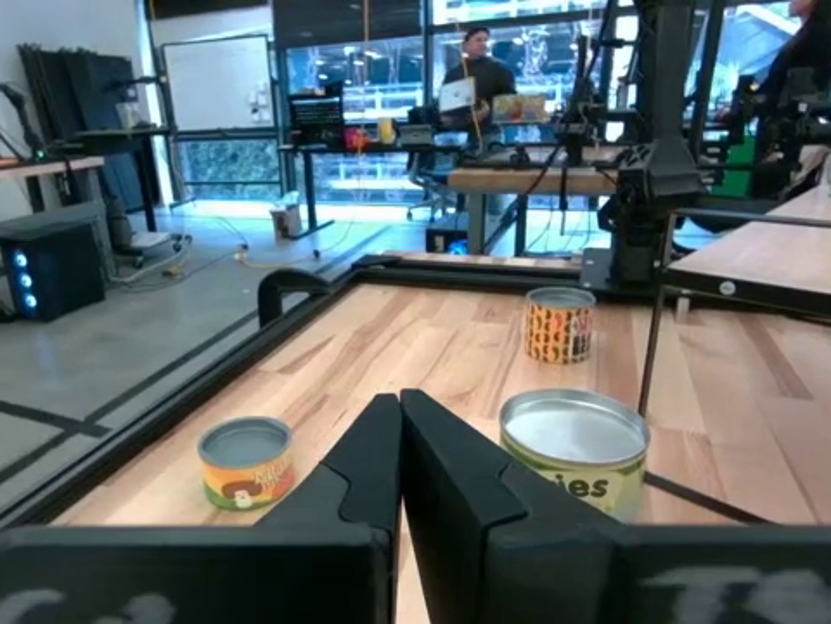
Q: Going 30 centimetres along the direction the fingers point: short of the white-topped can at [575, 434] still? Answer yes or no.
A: no
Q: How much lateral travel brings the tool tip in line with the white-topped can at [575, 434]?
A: 9.6 centimetres to the right
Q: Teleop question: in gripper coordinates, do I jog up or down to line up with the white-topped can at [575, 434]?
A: down
